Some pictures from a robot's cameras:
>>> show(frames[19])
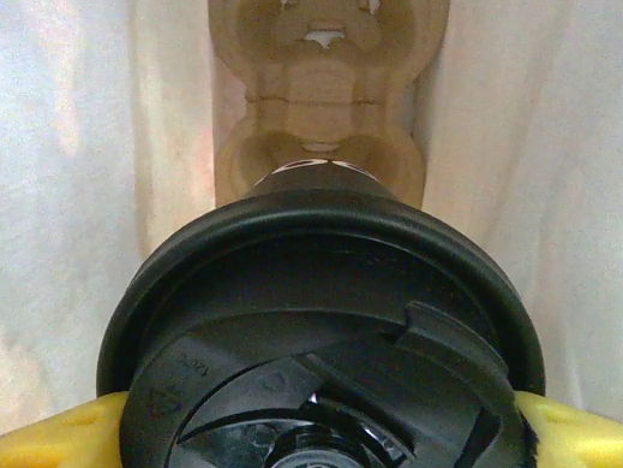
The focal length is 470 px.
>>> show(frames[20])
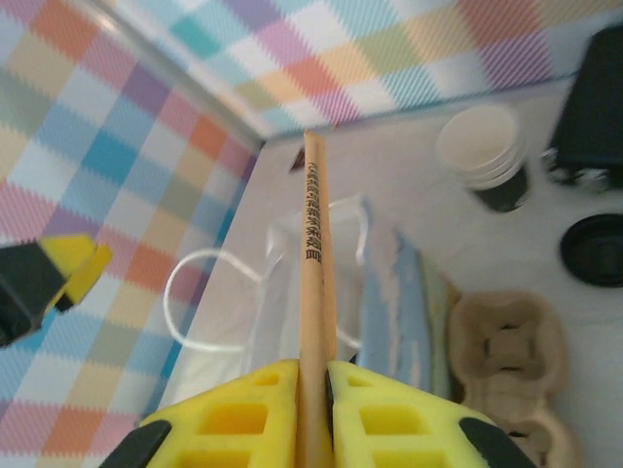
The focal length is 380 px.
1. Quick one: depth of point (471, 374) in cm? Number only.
40.0
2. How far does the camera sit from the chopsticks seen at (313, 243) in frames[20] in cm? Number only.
11.8
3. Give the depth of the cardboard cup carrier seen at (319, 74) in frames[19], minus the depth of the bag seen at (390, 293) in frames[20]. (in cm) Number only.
-14.7
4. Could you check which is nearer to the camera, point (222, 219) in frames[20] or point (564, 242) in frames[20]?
point (564, 242) in frames[20]
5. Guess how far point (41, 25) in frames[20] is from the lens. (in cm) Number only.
68.9
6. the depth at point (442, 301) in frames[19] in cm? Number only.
7.4
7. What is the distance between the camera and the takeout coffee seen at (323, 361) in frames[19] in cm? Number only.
6.7
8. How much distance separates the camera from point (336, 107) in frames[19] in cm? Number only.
18.3
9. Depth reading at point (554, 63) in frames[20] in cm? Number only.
55.9
